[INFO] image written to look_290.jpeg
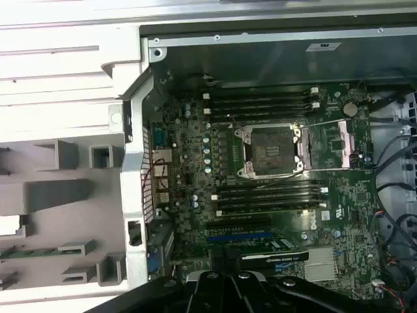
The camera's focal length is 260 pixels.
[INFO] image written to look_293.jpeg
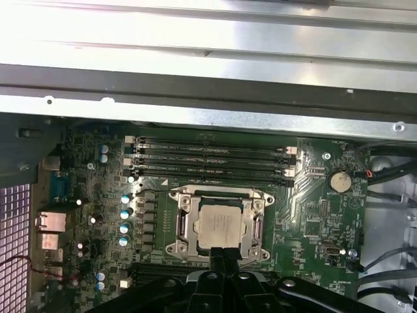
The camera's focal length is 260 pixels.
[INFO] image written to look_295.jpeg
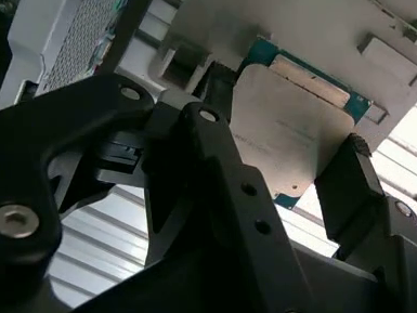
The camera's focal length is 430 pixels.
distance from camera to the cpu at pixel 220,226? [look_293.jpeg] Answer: 0.249 meters
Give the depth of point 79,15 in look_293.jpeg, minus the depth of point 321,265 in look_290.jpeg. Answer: -0.082 meters
